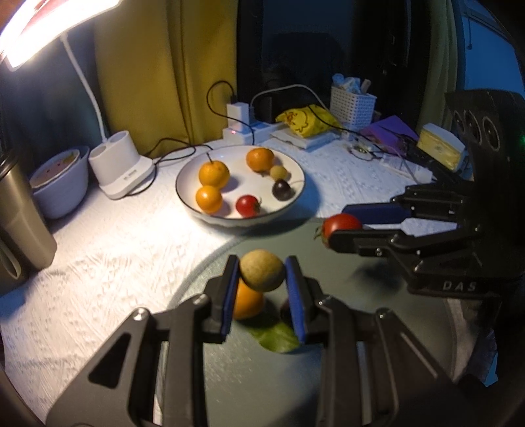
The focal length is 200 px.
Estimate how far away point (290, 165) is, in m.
0.299
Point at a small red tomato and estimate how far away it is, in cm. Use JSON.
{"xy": [247, 205], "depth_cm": 22.3}
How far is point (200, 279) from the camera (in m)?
0.180
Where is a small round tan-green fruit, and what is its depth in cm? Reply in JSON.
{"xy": [262, 269], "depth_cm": 10.6}
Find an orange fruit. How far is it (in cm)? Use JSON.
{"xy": [247, 304], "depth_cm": 14.0}
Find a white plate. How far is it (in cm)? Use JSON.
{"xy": [238, 185], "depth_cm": 28.4}
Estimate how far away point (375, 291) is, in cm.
16.9
